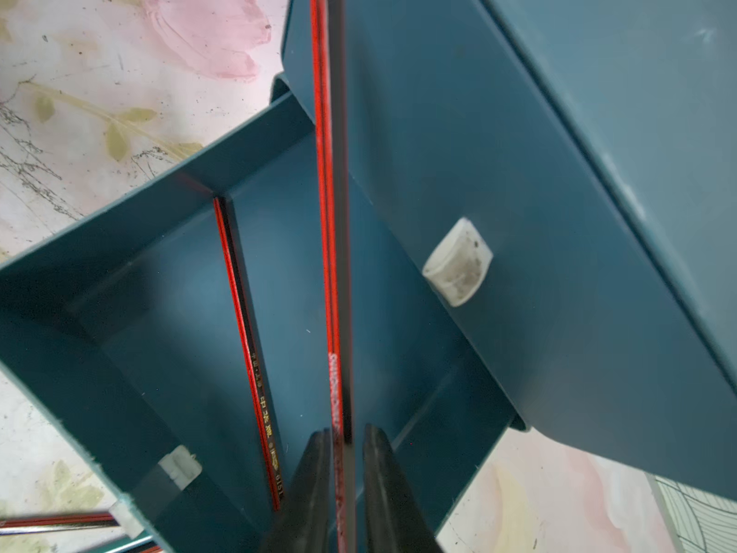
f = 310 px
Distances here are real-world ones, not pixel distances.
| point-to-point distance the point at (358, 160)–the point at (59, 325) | 150 millimeters |
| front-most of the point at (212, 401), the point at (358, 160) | the point at (358, 160) |
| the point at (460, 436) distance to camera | 169 millimeters |
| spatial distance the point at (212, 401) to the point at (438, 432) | 127 millimeters |
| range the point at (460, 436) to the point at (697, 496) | 452 millimeters |
